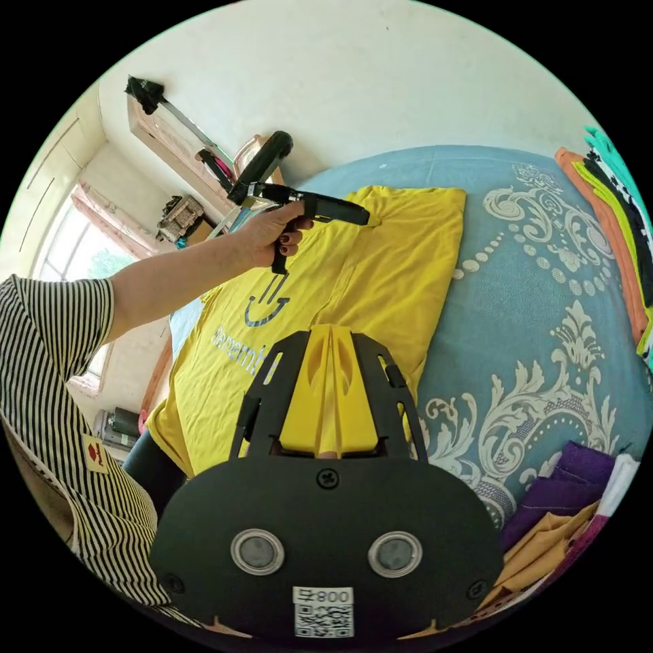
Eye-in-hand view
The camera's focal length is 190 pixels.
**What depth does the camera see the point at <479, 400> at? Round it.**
0.13 m

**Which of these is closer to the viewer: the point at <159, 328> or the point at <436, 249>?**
the point at <436, 249>

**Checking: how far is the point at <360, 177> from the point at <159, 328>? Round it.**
3.79 m

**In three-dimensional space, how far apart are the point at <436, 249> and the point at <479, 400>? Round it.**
0.19 m

